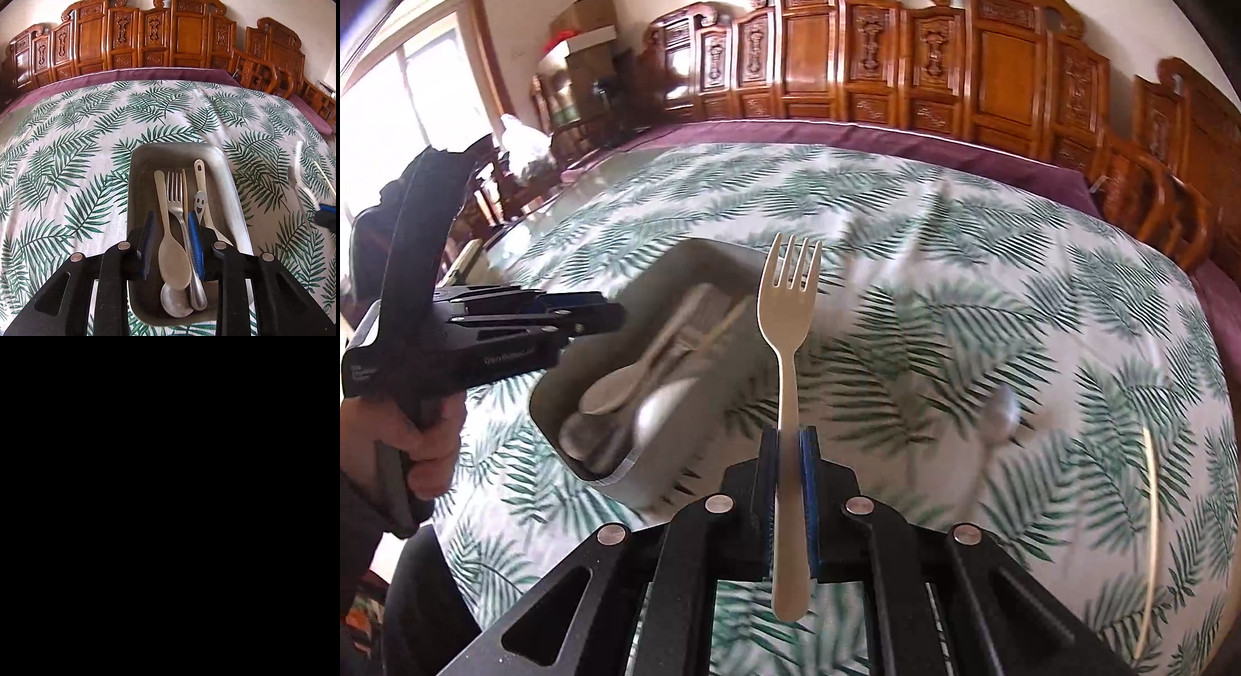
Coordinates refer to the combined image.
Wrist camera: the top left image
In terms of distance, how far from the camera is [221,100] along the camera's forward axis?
424 millimetres

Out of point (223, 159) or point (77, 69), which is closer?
point (223, 159)

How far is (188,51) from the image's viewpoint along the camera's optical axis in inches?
35.57

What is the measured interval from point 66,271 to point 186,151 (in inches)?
7.96

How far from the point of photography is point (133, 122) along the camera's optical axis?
32.9cm

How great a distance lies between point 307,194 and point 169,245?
299 millimetres

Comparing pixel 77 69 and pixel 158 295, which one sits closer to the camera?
pixel 158 295

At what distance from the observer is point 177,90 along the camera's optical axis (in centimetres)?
44.0

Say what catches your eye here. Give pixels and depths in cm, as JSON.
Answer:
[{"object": "tray", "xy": [224, 166], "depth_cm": 19.8}, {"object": "beige spoon", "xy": [172, 247], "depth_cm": 15.7}]

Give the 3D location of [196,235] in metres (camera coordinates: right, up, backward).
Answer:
(0.017, -0.040, -0.087)

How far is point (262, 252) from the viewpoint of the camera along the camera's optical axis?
0.17 m

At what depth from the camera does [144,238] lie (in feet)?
0.28

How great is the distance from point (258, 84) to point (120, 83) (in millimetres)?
714

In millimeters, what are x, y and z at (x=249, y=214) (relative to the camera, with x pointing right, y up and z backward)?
(121, -69, -208)

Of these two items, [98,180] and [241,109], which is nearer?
[98,180]

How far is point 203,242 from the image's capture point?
0.263 ft

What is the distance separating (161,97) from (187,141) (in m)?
0.19

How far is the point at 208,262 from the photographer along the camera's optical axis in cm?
6.7
